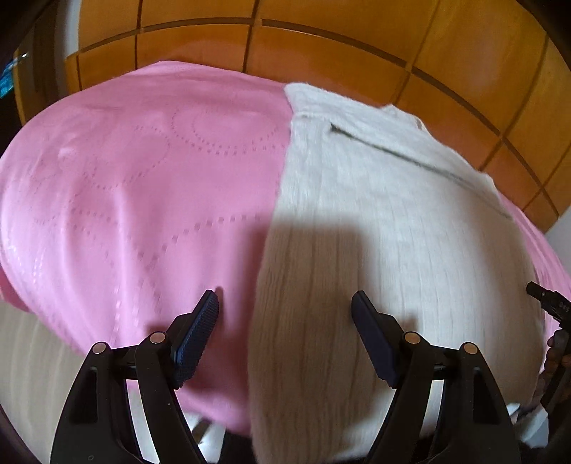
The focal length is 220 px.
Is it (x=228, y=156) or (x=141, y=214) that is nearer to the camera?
(x=141, y=214)

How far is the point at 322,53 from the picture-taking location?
39.0cm

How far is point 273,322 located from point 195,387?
0.056m

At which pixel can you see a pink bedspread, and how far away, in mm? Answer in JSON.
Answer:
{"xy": [143, 186], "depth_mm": 147}

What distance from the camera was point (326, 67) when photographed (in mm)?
426

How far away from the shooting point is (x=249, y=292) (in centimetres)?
12.1

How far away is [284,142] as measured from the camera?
0.220 meters

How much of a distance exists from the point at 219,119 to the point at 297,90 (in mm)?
132

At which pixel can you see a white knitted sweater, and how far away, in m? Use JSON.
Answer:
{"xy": [385, 228], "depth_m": 0.177}

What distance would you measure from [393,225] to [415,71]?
0.520 m

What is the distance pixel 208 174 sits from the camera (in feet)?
0.554

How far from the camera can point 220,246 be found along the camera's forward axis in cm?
13.4

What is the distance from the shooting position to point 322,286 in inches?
5.27

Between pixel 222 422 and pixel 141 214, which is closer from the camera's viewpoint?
pixel 222 422

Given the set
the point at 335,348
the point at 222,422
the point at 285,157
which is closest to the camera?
the point at 222,422

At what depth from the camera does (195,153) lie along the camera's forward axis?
0.594 feet

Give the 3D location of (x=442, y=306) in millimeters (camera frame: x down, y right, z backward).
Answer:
(56, 131, -143)

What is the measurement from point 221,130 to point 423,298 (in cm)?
25.3

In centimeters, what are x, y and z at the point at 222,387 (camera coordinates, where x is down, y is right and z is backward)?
(7.3, -3.1, -8.8)
